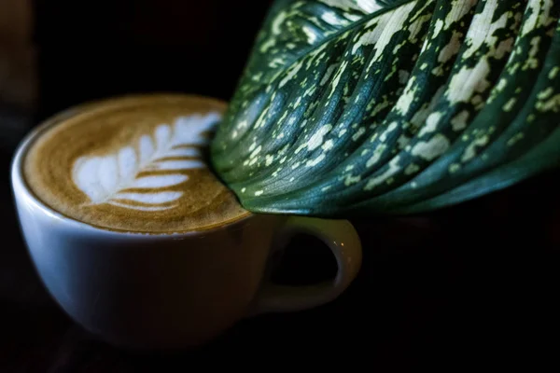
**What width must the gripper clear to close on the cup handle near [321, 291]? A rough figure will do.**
Best guess: 0.03 m.

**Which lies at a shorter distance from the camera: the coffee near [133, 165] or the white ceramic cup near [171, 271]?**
The white ceramic cup.

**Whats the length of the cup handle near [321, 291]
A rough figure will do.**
Probably 0.05 m.

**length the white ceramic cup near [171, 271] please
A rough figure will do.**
I make the white ceramic cup near [171, 271] about 0.11 m.

